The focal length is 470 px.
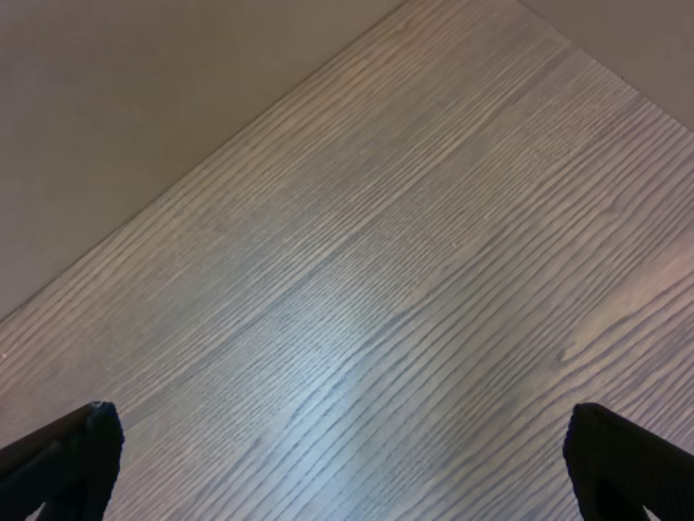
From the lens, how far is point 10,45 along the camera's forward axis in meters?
0.278

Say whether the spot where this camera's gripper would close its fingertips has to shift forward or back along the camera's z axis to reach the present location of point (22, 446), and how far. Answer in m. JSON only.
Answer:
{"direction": "back", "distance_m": 0.024}

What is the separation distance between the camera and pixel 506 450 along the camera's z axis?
396mm

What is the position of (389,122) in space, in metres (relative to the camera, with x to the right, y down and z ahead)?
(0.044, -0.144, 0.489)

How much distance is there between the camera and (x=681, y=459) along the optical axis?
7.0cm

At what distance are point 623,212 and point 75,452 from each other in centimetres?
48.5

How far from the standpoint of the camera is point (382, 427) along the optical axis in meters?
0.409

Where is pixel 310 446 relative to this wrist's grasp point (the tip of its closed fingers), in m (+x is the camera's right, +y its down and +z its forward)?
(-0.030, 0.127, 0.313)

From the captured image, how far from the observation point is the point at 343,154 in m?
0.483

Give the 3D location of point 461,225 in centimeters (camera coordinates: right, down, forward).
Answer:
(11.0, -3.4, 45.3)

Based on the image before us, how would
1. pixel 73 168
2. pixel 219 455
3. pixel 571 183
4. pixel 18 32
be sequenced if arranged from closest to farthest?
pixel 18 32, pixel 73 168, pixel 219 455, pixel 571 183

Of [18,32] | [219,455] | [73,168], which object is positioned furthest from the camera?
[219,455]

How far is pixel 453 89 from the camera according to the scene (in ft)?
1.623

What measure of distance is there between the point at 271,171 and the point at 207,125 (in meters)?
0.076

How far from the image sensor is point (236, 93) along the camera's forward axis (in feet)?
1.472

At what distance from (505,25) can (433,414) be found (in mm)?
415

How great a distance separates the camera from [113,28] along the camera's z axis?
315 mm

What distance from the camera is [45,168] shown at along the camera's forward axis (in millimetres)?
360

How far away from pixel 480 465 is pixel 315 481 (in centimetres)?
14.0

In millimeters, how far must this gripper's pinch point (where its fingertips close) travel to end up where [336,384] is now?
335

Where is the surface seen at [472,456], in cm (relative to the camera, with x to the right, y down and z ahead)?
(10.5, 16.5, 39.7)

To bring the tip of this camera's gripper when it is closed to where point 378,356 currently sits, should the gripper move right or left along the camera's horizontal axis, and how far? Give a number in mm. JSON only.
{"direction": "right", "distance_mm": 30}

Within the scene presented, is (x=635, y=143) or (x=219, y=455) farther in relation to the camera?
(x=635, y=143)

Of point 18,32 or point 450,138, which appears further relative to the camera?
point 450,138

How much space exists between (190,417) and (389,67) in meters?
0.408

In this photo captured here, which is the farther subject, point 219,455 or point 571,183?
point 571,183

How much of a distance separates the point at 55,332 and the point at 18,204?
0.144 metres
